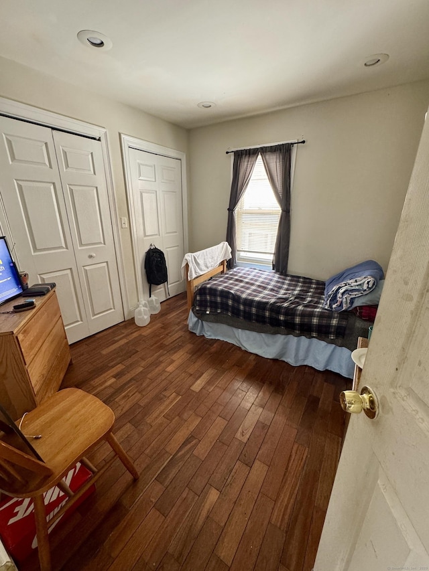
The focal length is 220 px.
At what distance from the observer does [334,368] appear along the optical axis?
1.98 metres

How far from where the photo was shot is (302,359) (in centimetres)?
209

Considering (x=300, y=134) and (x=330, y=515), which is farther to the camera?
(x=300, y=134)

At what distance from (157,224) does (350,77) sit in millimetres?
2547

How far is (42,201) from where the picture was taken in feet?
6.68

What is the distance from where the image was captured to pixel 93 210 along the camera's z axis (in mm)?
2418

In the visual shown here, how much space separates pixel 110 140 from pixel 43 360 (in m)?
2.28

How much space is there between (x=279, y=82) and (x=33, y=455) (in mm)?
3098

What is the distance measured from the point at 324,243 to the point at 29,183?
3108 millimetres

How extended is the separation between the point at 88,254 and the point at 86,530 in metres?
2.19

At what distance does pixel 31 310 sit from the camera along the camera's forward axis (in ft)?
4.86

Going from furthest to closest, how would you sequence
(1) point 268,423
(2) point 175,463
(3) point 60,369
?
(3) point 60,369
(1) point 268,423
(2) point 175,463

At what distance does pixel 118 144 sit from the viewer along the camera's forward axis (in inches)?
99.7

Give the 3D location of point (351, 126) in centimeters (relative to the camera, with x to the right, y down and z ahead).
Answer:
(146, -169, 240)

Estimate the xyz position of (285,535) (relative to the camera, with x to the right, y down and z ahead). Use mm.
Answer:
(322, 1140, 1024)

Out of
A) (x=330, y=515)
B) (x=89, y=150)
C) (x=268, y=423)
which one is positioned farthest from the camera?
(x=89, y=150)

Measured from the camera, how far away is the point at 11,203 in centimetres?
187

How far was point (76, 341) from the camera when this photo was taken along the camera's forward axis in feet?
8.10

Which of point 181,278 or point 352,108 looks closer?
point 352,108

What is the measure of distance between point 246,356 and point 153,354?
941 millimetres

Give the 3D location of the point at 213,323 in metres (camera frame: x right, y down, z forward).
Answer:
(-0.01, 0.42, 2.49)

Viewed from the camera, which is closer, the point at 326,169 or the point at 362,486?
the point at 362,486

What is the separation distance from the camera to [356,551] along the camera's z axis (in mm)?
550
